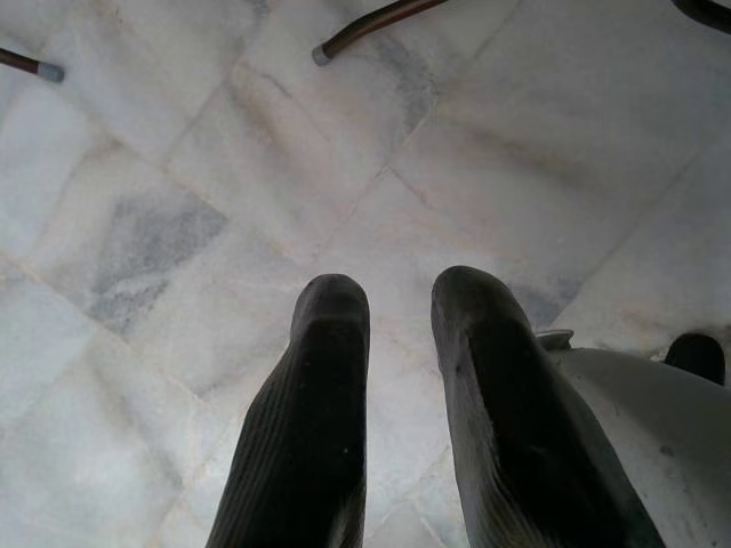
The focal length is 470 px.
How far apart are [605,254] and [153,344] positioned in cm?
64.9

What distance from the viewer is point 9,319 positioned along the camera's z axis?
2.335ft

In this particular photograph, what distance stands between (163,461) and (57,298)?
295 millimetres

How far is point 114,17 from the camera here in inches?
27.37

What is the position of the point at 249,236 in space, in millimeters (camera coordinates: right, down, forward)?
(-171, -53, 668)

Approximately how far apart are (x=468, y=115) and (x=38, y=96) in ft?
2.130

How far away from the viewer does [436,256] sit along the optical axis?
63.8 cm

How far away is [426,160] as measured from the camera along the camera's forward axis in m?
0.640

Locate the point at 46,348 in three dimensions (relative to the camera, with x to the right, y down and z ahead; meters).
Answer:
(-0.491, 0.115, 0.704)

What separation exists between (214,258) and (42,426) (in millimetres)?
374

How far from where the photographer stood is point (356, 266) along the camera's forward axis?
25.61 inches

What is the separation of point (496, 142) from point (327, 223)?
25.6 centimetres

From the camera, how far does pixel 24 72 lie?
0.711 metres

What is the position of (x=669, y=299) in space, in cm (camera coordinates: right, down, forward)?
(39.4, 3.4, 60.4)

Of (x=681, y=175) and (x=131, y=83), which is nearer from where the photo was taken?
(x=681, y=175)

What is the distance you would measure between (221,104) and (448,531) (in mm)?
683

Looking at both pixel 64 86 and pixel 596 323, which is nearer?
pixel 596 323

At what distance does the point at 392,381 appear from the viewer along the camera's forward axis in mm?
644

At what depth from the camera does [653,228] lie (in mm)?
606

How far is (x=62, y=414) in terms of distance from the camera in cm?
70.1
